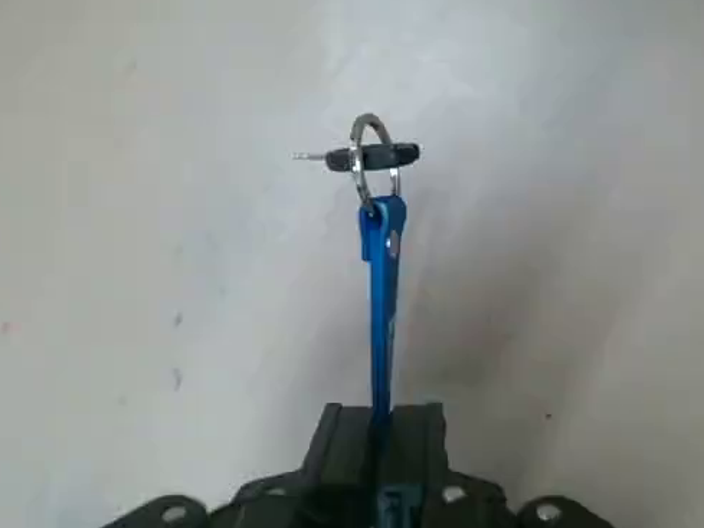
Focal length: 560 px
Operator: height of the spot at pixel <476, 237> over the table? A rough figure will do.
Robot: Its height is 0 inches.
